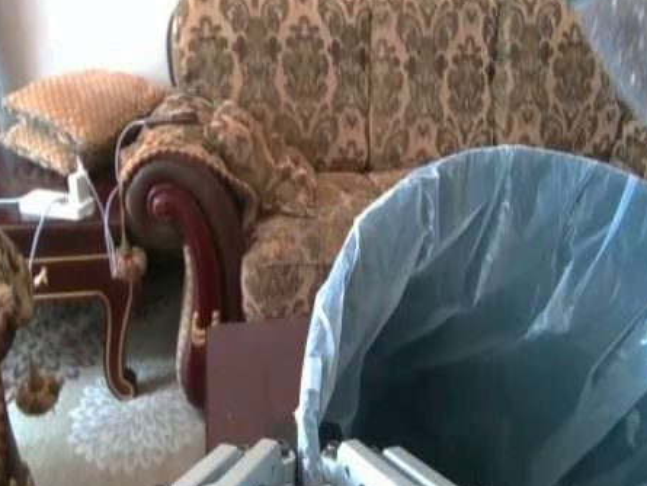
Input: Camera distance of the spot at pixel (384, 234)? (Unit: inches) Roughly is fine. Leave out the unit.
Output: 9
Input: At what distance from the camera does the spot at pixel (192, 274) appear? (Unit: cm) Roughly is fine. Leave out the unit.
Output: 138
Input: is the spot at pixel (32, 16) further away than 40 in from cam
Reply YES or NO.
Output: YES
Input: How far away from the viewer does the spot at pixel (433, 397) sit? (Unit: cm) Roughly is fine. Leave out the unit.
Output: 26
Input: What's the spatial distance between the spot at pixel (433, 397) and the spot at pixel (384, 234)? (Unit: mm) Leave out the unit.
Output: 84
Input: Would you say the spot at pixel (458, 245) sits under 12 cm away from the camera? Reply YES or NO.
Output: NO
